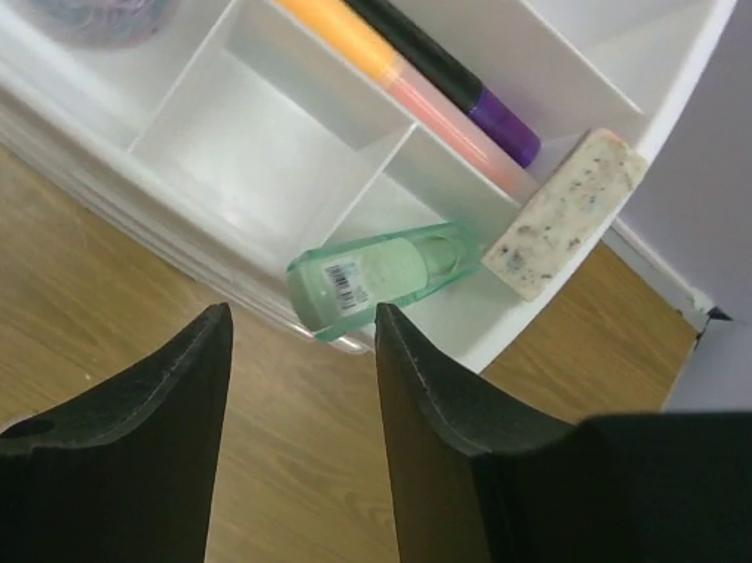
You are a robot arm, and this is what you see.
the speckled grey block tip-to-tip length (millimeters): 53
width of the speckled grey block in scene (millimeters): 20
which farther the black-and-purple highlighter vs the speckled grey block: black-and-purple highlighter
